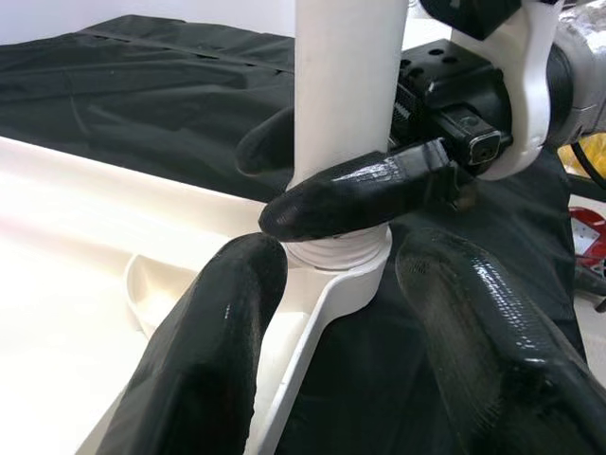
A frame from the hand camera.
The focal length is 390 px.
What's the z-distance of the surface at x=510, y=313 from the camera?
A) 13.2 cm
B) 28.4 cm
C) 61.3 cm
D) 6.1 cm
D) 6.1 cm
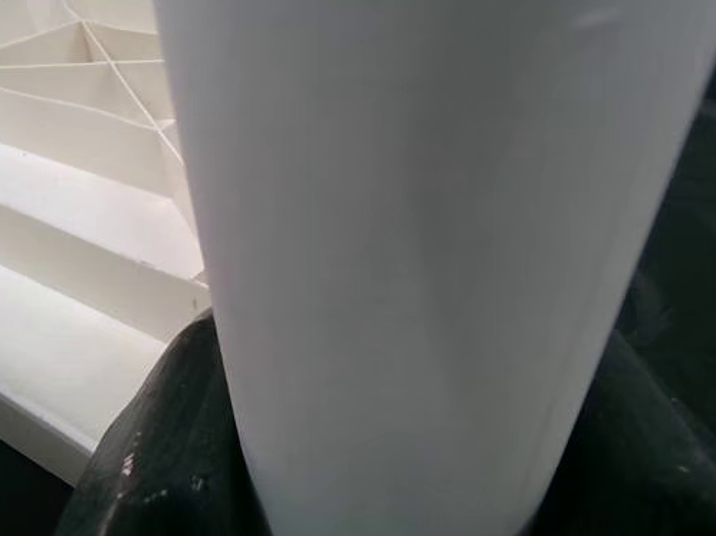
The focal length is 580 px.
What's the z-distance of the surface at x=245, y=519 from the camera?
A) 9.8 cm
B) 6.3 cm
B) 6.3 cm
